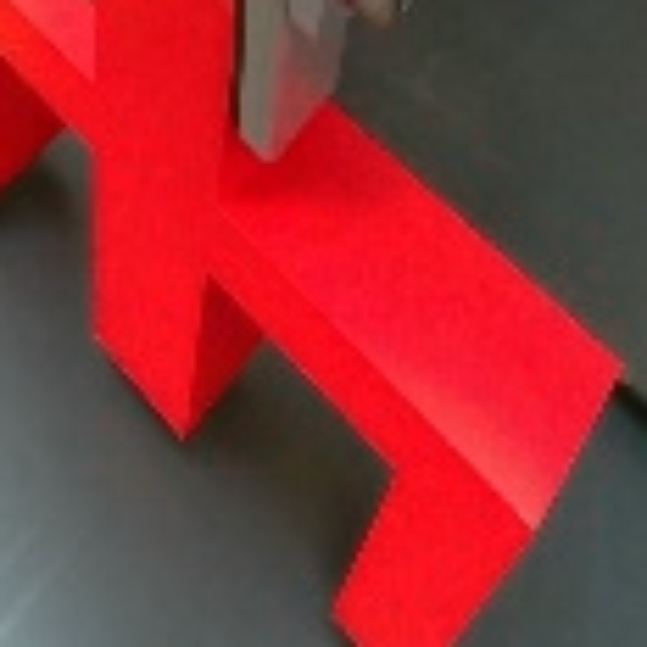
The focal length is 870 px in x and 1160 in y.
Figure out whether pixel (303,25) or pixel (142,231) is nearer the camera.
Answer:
Pixel (303,25) is closer to the camera.
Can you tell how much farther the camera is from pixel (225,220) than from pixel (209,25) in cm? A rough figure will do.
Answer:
Around 2 centimeters deeper.
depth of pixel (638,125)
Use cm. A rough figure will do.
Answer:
23 centimeters or so.
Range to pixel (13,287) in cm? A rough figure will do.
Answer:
It's roughly 22 centimeters from the lens.
